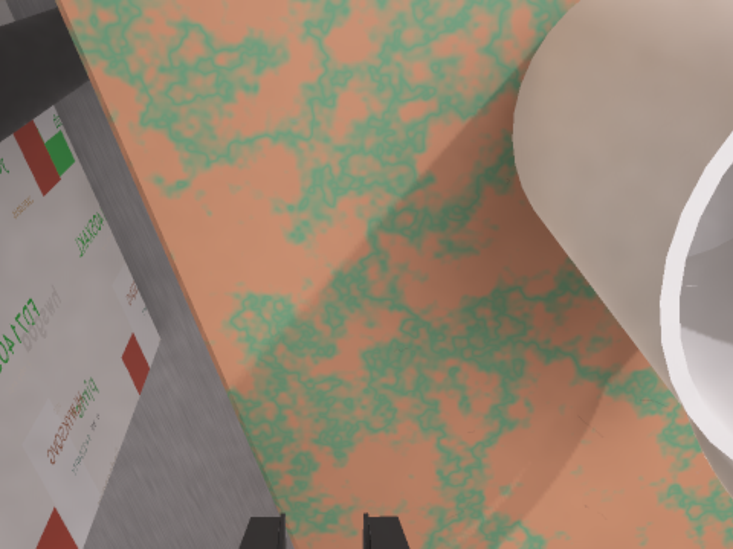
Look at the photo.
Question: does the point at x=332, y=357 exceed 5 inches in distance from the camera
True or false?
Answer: true

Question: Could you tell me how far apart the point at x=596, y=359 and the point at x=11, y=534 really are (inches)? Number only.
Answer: 23.0

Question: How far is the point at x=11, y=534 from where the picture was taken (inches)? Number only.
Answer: 26.8

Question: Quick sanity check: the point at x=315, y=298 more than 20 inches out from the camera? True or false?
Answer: false

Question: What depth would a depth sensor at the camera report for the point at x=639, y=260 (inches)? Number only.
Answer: 5.6

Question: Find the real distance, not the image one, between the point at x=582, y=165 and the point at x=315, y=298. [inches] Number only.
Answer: 3.9

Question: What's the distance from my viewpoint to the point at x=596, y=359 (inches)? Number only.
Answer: 10.2

